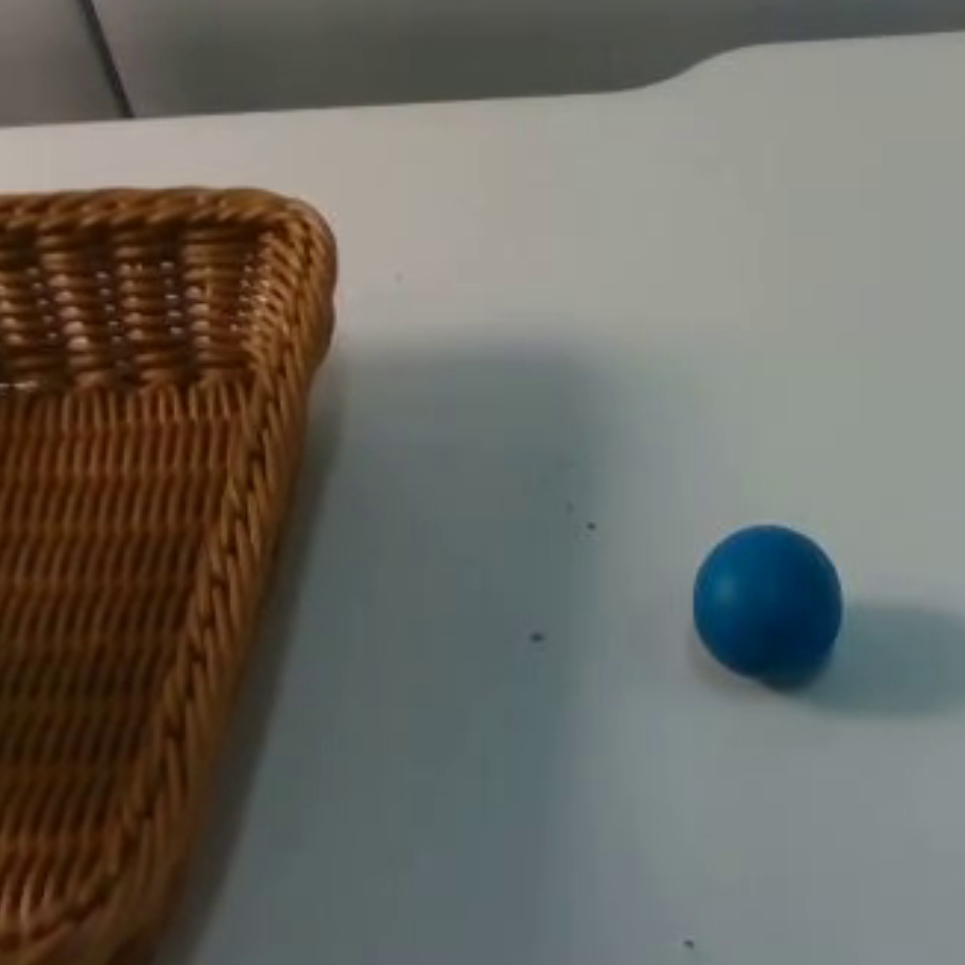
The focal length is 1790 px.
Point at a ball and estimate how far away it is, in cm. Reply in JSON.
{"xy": [768, 606], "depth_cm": 46.2}
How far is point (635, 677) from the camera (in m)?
0.495
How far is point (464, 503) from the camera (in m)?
0.547
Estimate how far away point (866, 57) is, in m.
0.697
